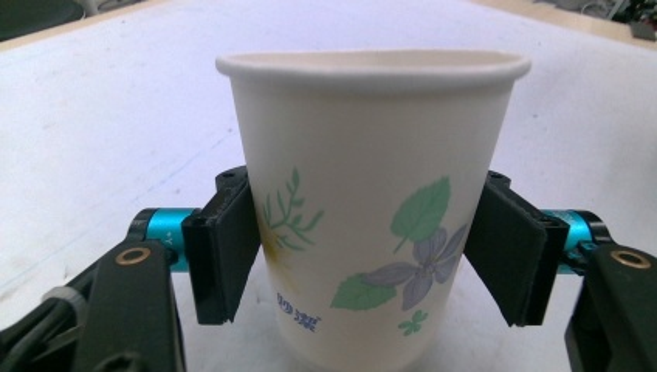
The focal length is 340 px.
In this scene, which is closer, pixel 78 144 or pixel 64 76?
pixel 78 144

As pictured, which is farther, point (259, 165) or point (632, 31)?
point (632, 31)

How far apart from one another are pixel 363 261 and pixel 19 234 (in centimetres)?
15.5

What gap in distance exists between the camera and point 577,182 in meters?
0.17

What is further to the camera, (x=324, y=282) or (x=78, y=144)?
(x=78, y=144)

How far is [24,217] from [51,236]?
20 mm

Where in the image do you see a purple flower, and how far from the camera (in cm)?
[422,275], 7.8 cm

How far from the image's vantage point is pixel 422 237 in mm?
71

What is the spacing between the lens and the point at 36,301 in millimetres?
123

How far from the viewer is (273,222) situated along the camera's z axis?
78mm

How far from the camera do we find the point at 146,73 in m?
0.23

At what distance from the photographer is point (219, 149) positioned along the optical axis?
18.1 centimetres

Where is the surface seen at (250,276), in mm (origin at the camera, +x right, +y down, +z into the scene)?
(-31, 36, 132)

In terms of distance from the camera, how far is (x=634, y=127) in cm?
21.0

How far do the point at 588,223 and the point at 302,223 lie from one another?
65mm

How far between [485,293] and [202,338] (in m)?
0.11

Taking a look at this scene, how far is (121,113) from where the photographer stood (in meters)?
0.20

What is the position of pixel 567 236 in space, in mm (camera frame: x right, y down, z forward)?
(53, 11, 74)
